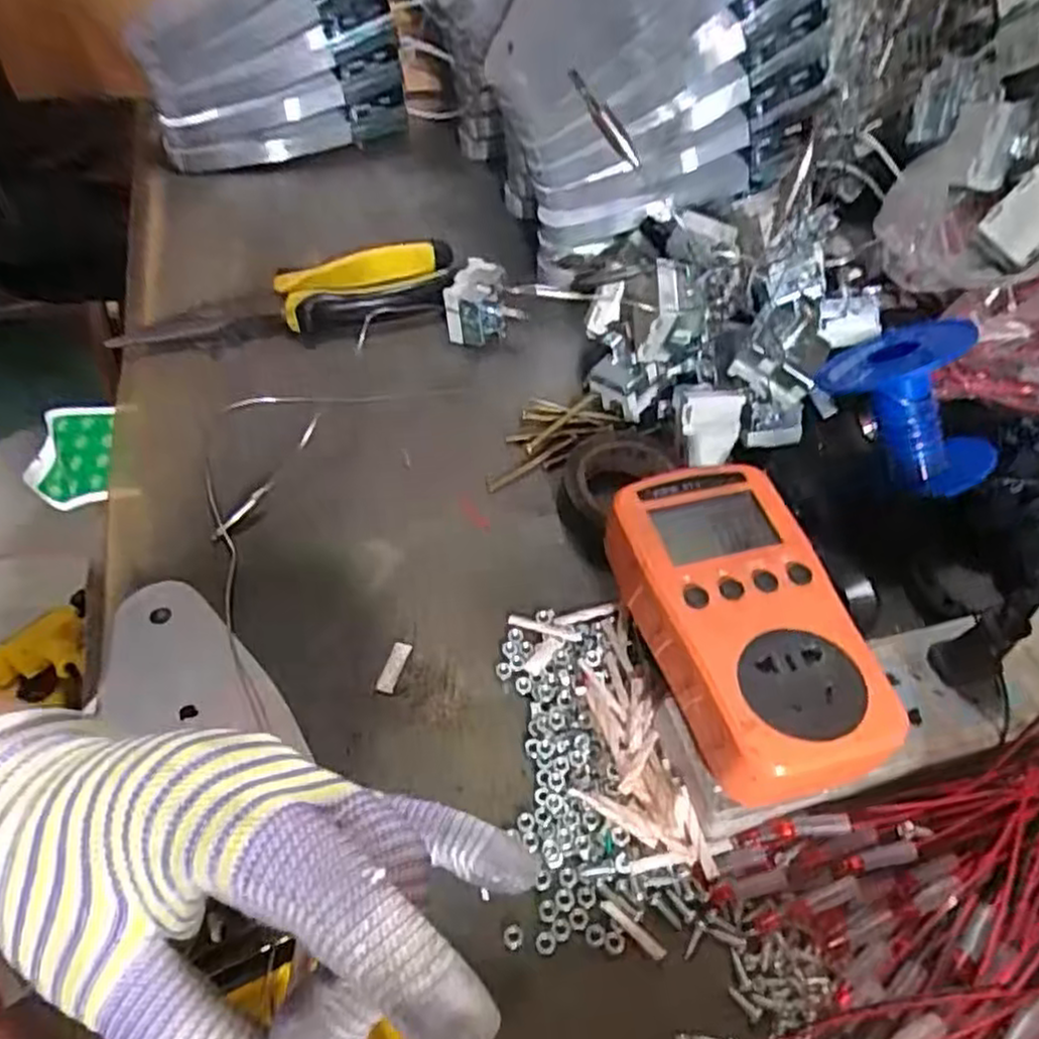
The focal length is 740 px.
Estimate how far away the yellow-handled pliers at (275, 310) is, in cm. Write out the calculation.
Edge pixels: (113, 349), (452, 255)
Actual size across the view ≈ 19.7 cm
Apparent size = √((452 − 113)² + (349 − 255)²) = 352 px
Depth = focal length × actual size ÷ apparent size = 740 × 19.7 ÷ 352 = 41.4 cm
